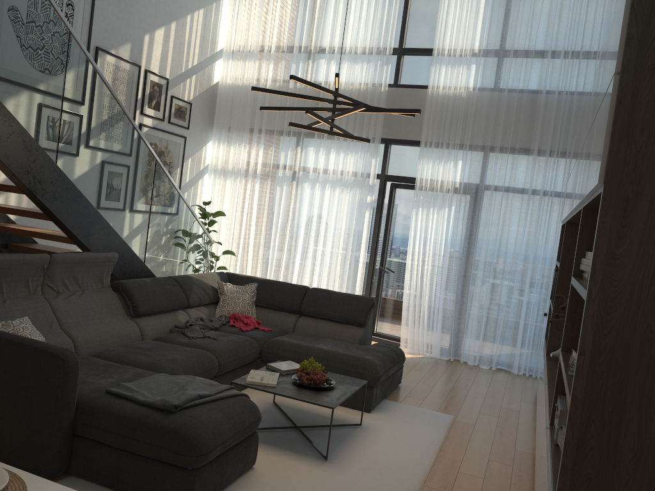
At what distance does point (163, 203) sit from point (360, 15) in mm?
3537

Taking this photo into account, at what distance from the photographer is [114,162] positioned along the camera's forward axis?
440 cm

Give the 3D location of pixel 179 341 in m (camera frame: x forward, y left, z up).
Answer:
(4.20, 1.10, -0.71)

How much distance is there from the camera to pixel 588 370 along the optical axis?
1.99 metres

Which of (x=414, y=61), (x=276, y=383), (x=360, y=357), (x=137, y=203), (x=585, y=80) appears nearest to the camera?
(x=276, y=383)

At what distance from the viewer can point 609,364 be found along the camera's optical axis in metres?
1.96

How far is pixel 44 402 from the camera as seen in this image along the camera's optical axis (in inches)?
107

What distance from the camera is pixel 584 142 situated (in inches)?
132

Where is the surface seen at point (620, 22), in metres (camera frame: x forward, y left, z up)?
(2.06, -1.06, 0.81)

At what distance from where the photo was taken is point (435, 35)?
6.55 meters

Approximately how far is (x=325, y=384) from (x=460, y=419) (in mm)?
1374

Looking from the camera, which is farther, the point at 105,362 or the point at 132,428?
the point at 105,362

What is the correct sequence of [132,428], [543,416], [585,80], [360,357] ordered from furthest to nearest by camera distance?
[585,80], [360,357], [543,416], [132,428]

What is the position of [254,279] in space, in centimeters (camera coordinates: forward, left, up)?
(562, 72, -34)

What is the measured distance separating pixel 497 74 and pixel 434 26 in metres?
1.10

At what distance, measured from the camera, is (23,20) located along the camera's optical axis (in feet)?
11.5

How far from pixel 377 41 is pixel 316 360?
4108 mm

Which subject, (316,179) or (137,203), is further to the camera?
(316,179)

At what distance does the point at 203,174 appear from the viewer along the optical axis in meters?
7.59

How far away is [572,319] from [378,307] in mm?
4356

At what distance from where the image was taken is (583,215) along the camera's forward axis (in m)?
2.90

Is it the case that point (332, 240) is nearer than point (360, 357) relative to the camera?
No

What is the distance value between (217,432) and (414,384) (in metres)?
2.95
